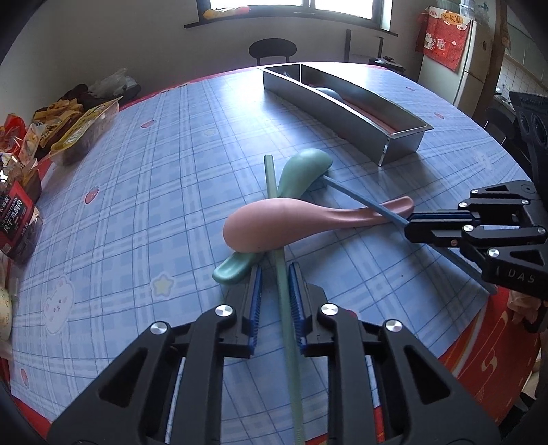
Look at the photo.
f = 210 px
**Question:** distance camera the steel utensil tray near (343, 113)
Use centimetres. Number only.
**Answer:** 19.8

**Question:** distance camera the green spoon near (308, 167)
Use centimetres. Number only.
**Answer:** 16.1

**Question:** distance camera the pink spoon near (260, 229)
Use centimetres. Number only.
**Answer:** 12.2

**Question:** distance camera the black chair near (272, 49)
Use centimetres. Number only.
**Answer:** 82.6

**Question:** distance camera the point at (397, 189)
Use centimetres. Number only.
**Answer:** 17.3

**Question:** distance camera the green chopstick near (274, 191)
Use centimetres. Number only.
**Answer:** 15.1

